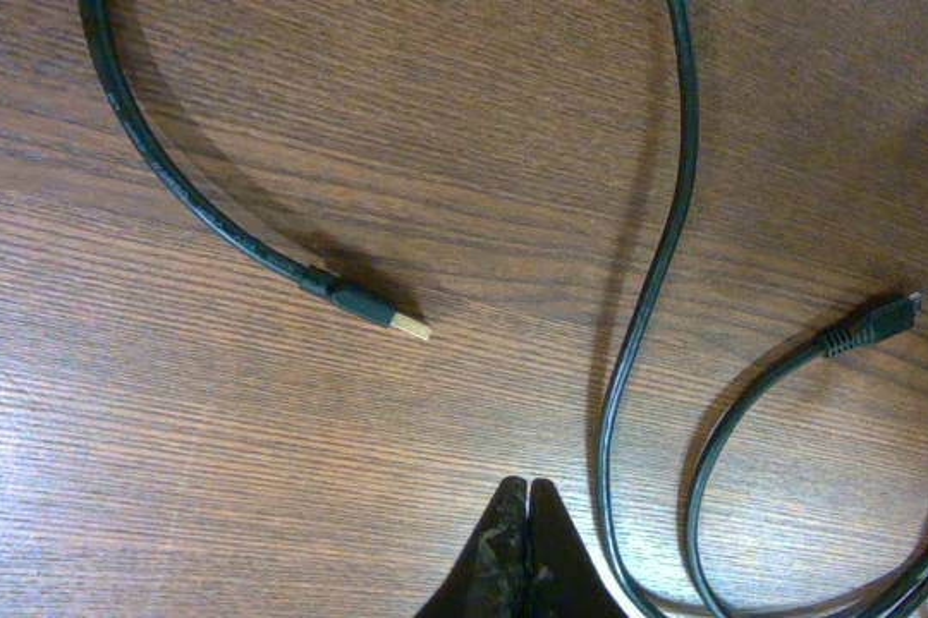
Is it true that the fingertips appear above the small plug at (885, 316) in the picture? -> No.
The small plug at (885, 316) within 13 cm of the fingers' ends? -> No.
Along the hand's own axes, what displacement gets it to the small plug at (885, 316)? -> 13.7 cm right, 2.5 cm down, 12.3 cm forward.
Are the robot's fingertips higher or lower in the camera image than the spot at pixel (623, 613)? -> Higher.
